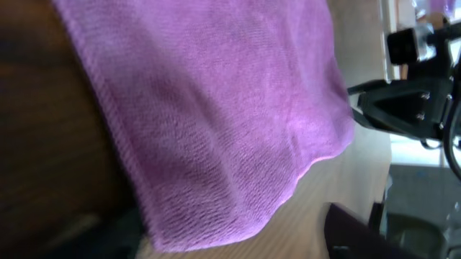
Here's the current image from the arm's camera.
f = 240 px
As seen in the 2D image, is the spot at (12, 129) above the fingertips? Yes.
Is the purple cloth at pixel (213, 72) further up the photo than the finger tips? Yes.
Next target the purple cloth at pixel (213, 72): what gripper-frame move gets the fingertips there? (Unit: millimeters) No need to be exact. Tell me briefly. That's 10 millimetres left, 44 millimetres up and 60 millimetres forward.
